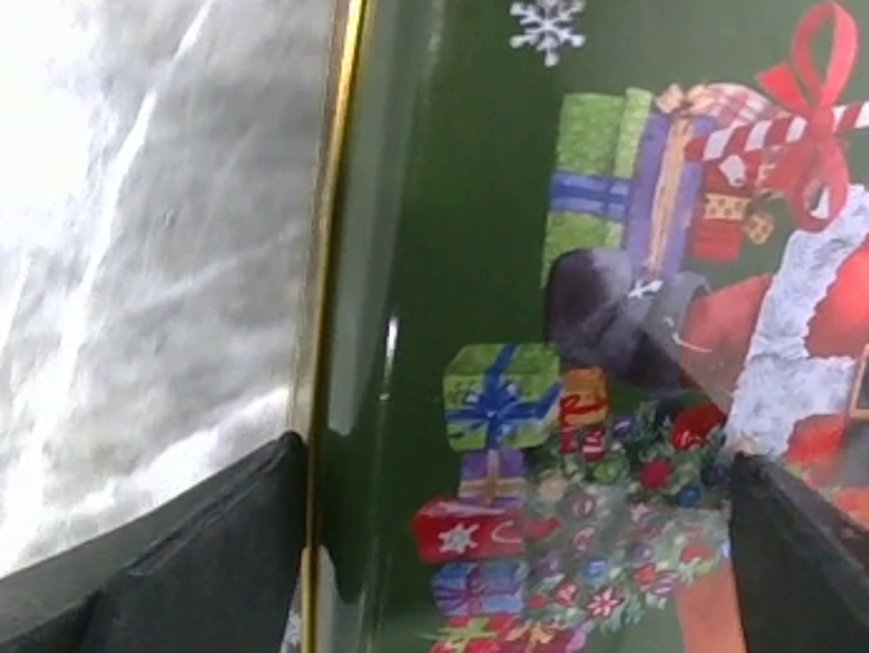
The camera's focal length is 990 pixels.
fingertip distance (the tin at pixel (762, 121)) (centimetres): 6.2
